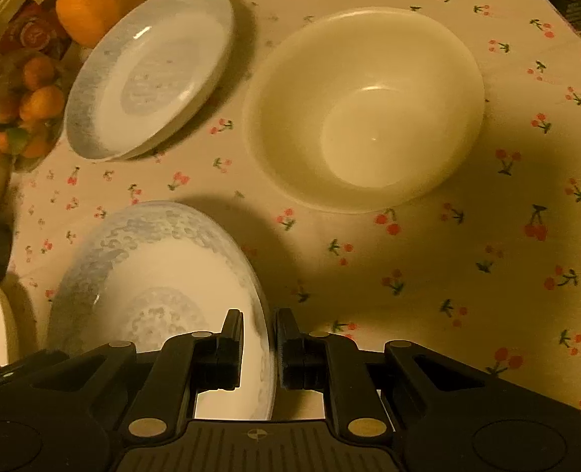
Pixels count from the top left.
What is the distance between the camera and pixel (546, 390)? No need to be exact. 13 centimetres.
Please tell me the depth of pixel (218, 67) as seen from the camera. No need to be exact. 23 centimetres.
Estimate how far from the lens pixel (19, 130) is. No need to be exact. 29 centimetres.
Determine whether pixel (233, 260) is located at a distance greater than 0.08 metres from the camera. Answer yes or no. Yes.
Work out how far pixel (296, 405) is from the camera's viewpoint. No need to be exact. 17 centimetres.
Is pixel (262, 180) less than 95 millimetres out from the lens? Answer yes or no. No.
